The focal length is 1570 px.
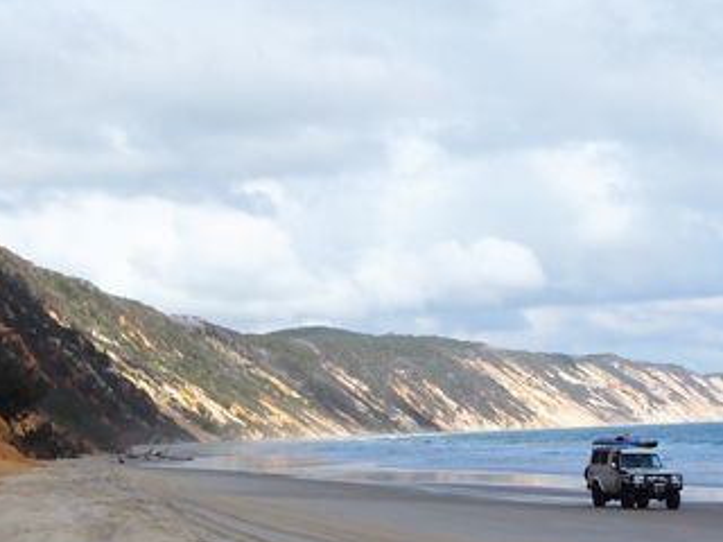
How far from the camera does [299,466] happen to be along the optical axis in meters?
66.6

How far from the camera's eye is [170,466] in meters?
61.9

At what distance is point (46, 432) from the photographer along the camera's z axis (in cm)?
6919

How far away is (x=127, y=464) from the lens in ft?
202

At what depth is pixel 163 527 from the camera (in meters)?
22.6

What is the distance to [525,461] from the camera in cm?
7412

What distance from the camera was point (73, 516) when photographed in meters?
23.6

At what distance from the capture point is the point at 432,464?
230 ft

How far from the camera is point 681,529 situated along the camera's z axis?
1099 inches
